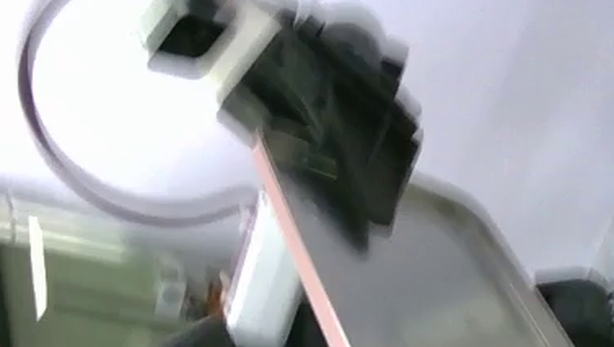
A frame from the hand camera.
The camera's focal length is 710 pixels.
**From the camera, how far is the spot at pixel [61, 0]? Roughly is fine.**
About 883 mm

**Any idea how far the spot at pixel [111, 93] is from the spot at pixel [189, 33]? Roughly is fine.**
About 553 mm

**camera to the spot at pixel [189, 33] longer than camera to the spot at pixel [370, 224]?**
Yes

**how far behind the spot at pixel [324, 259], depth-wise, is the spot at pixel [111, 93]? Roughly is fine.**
About 607 mm

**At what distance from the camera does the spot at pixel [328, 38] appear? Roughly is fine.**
About 402 mm

